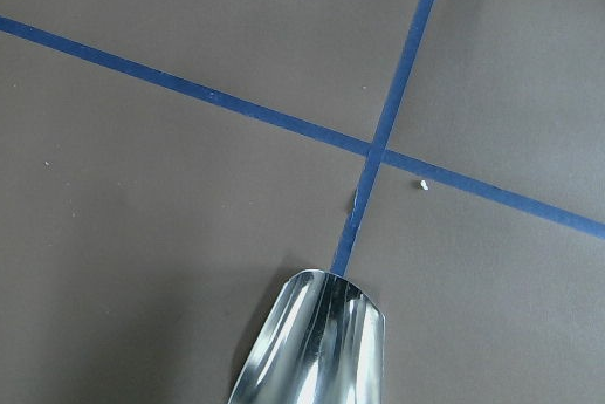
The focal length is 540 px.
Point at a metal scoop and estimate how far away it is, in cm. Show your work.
Position in the image: (315, 361)
Edges: (255, 341), (383, 341)
Span in pixels = 383 - 255 = 128 px
Real span ≈ 8.7 cm
Depth = focal length × real span / span in pixels = 540 × 8.7 / 128 = 36.7 cm
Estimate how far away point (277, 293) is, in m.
0.371
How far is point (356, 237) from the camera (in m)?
0.376
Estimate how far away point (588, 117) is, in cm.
38.7
